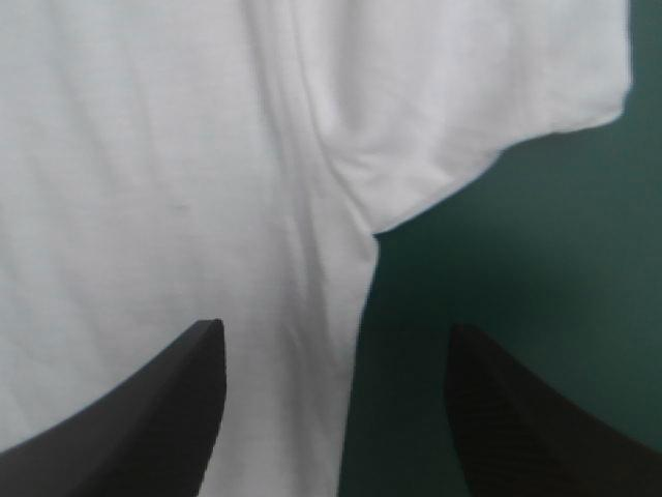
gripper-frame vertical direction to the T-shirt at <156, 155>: up
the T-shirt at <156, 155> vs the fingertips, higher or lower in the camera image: higher
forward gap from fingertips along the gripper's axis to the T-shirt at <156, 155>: 4cm
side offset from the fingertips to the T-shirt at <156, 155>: left 5cm
